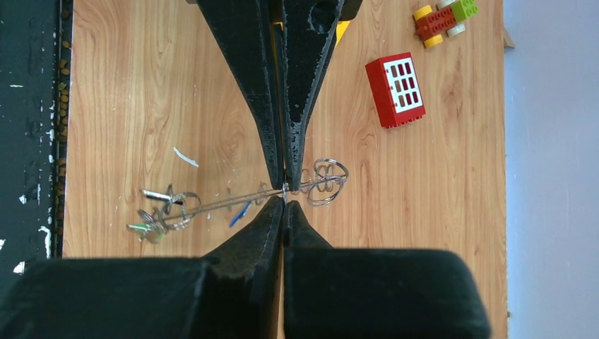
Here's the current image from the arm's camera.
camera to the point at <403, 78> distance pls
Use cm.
I'd say 44.0 centimetres.
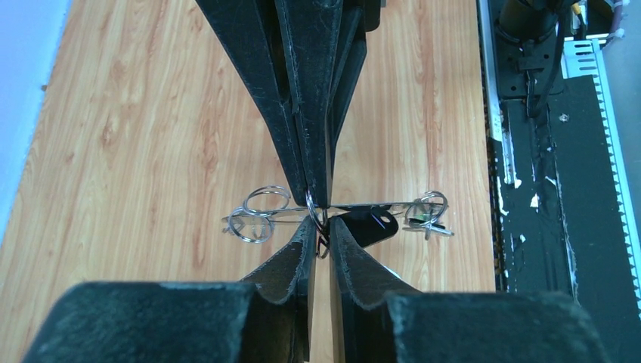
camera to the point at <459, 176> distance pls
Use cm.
I'd say 38.7 centimetres.
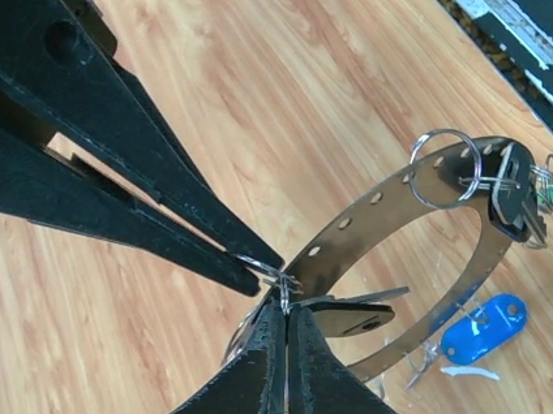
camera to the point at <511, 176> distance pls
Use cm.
I'd say 17.7 centimetres.
